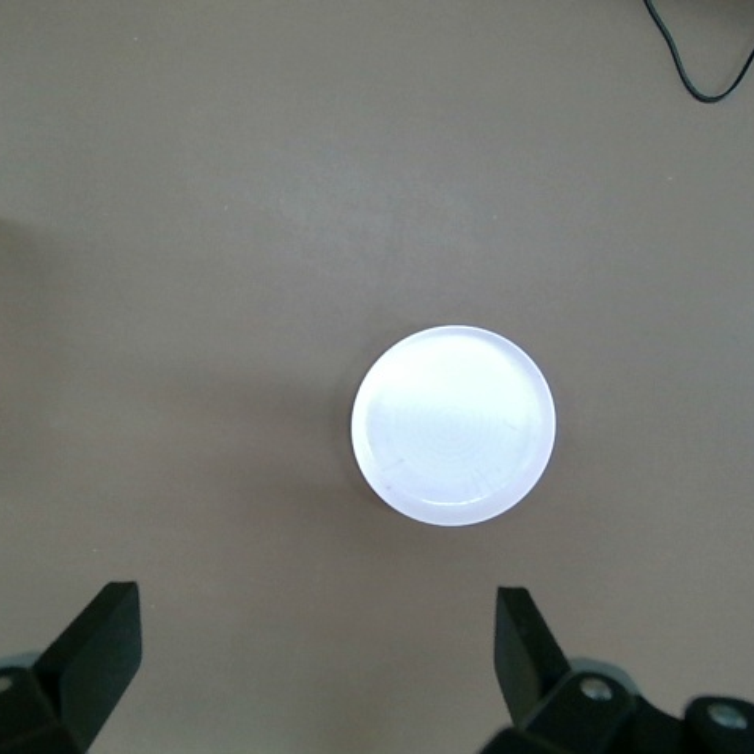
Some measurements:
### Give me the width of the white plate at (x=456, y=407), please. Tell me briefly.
184 millimeters or so.

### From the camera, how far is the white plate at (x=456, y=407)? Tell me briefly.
Estimated at 559 millimeters.

